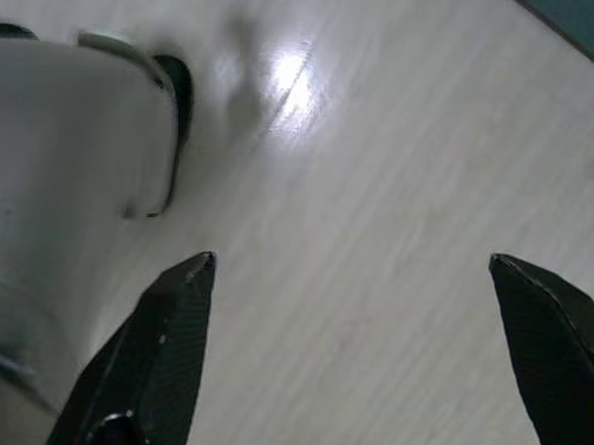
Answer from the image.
The distance separating the surface at (395, 69) and the surface at (567, 424) is roughly 52.9 cm.
The distance between the camera and the surface at (550, 102) comes out to 59.5 cm.
Judging by eye, the surface at (567, 424) is 7.9 cm from the camera.
From the lens, the surface at (224, 45) is about 53.2 cm away.
